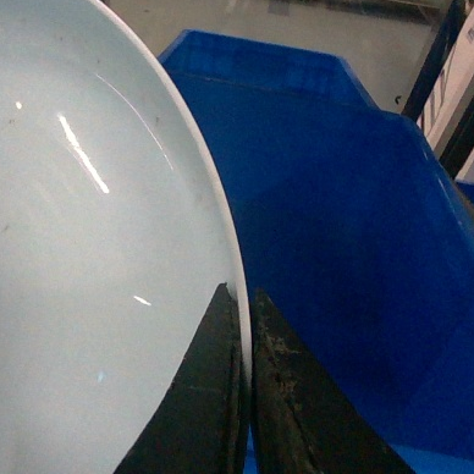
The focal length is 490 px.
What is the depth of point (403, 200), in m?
0.514
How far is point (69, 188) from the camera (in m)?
0.124
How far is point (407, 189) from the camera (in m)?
0.513
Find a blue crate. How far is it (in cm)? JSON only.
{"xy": [198, 55], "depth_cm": 100.4}
